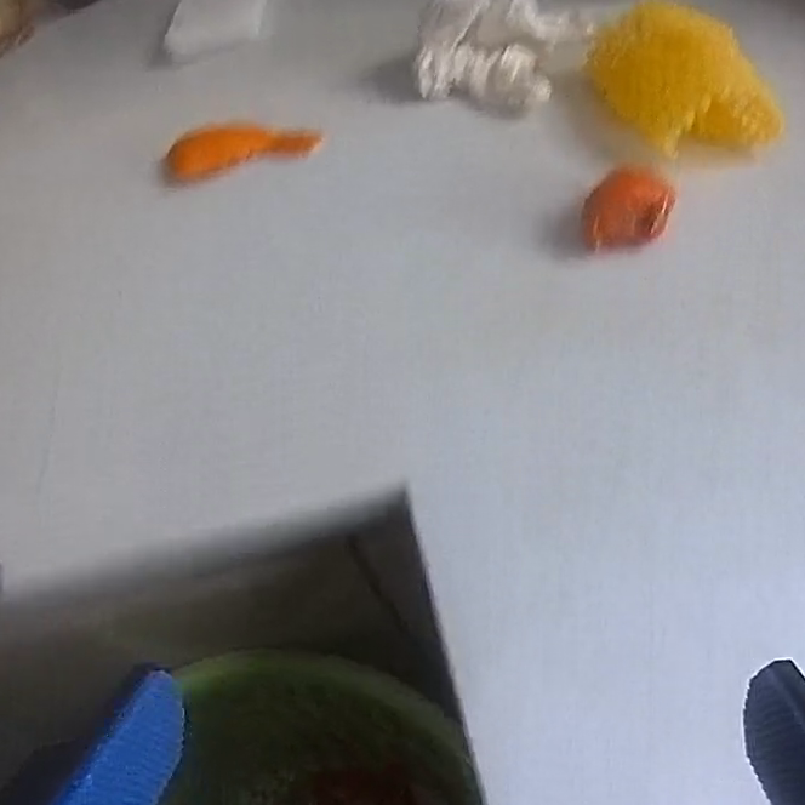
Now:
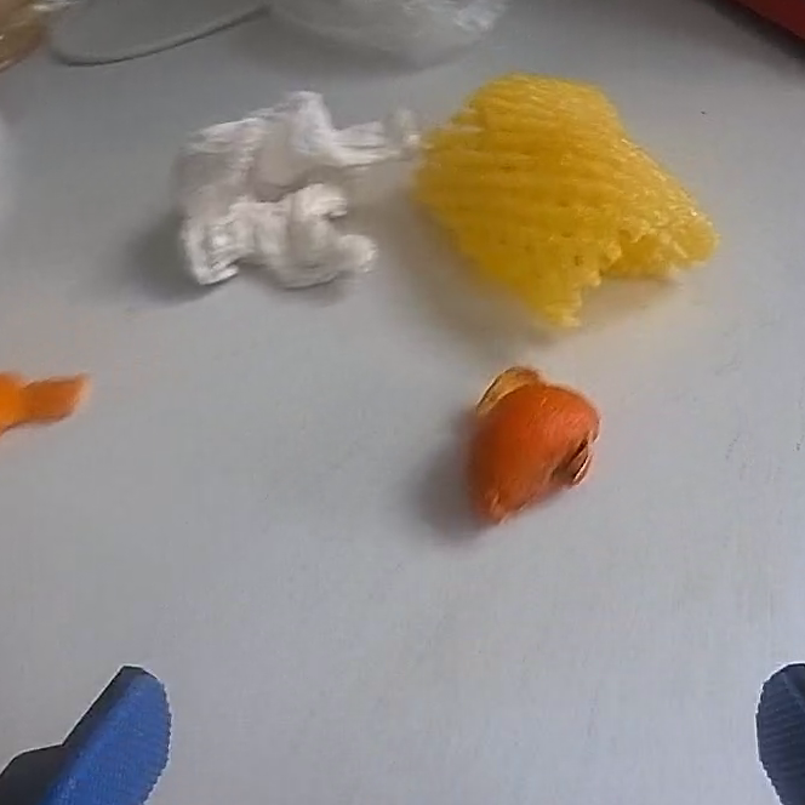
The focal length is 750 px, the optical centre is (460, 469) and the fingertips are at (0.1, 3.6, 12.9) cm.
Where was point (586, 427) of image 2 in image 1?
[663, 196]
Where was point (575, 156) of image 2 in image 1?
[691, 45]
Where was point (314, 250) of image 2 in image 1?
[507, 85]
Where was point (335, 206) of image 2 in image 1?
[527, 62]
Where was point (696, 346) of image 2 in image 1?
[756, 190]
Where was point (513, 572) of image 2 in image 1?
[595, 284]
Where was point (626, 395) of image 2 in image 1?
[699, 205]
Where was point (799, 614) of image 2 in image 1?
[794, 360]
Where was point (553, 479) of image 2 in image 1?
[636, 226]
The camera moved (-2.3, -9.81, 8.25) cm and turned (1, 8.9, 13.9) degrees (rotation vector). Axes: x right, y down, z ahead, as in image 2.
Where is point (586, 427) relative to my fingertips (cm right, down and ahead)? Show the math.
Match in image 1: (663, 196)
Lens distortion: too large to triangulate
Depth by eye ≈ 18.8 cm
Right of the camera = (x - centre x) · depth / focal length = (586 - 460) · 18.8 / 750 = 3.2 cm
Down from the camera = (y - centre y) · depth / focal length = (427 - 469) · 18.8 / 750 = -1.1 cm
From the fingertips = (right, down, depth) - fingertips = (3.2, -1.1, 18.8) - (0.1, 3.6, 12.9) = (3.1, -4.7, 5.9) cm
Between the fingers? no
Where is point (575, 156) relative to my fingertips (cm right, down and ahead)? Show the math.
Match in image 1: (691, 45)
Lens distortion: too large to triangulate
Depth by eye ≈ 20.5 cm
Right of the camera ≈ 3.4 cm
Down from the camera ≈ -9.2 cm
From the fingertips = (right, down, depth) - fingertips = (3.4, -9.2, 20.5) - (0.1, 3.6, 12.9) = (3.3, -12.8, 7.6) cm
Between the fingers? no
